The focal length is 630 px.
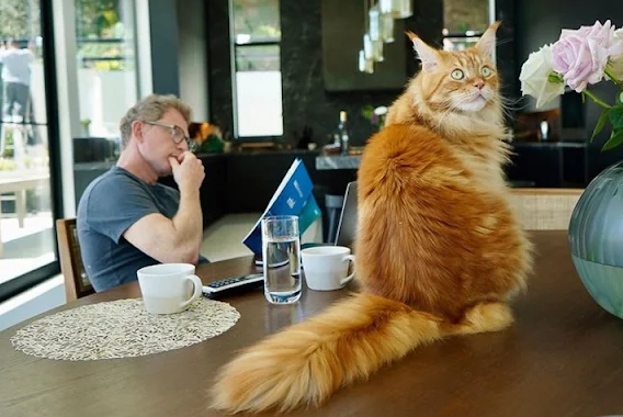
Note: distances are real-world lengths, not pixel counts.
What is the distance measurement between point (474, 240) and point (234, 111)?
7550mm

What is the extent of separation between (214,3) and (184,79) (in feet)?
6.86

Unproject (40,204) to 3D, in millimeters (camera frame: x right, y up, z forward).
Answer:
(-1499, 21, 3443)

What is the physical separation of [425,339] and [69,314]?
0.61m

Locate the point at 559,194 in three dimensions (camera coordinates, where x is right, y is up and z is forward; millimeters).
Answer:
(813, 45, 2049)

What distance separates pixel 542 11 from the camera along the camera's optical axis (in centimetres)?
654

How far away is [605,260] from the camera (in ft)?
2.83

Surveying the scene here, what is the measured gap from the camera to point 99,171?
12.0 feet

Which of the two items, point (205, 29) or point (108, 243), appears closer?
point (108, 243)

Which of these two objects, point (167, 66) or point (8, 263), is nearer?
point (8, 263)

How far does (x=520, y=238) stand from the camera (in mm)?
892

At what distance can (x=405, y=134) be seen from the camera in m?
0.91

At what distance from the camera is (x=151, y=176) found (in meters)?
2.01

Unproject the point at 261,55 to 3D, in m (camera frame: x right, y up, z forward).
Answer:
(-0.65, 1.99, 8.09)

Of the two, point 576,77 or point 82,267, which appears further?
point 82,267

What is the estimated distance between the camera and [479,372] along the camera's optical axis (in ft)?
2.40

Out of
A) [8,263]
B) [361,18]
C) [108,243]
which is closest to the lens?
[108,243]

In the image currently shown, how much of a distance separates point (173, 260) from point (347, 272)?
60 centimetres

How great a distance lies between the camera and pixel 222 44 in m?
7.97

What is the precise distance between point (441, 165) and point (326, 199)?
2.88 metres

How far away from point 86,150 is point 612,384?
350 cm

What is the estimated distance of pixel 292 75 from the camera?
314 inches

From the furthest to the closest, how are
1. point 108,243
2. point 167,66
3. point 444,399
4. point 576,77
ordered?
point 167,66, point 108,243, point 576,77, point 444,399
